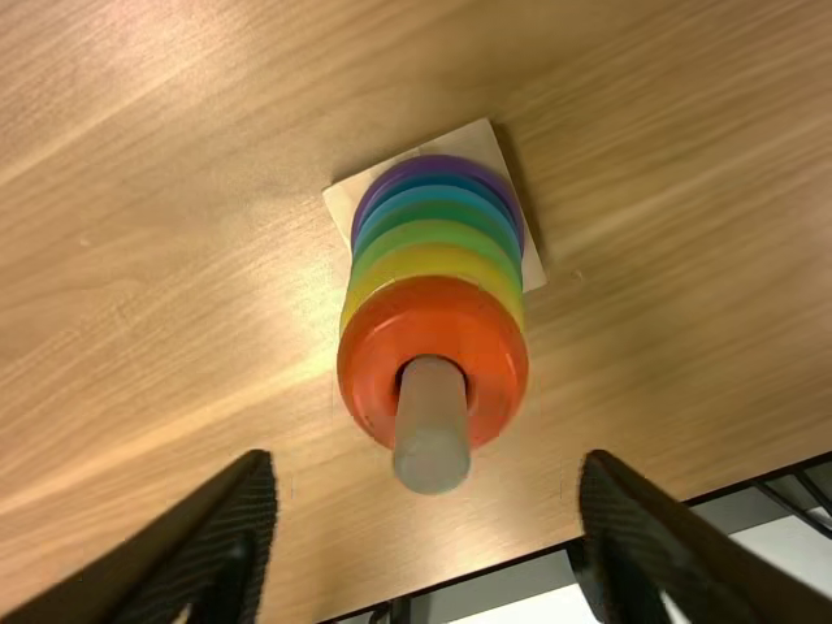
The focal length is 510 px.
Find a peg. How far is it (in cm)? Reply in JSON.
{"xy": [432, 436], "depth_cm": 8.7}
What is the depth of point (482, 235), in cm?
15.2
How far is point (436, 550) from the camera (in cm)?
33.6
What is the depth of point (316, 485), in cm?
32.1
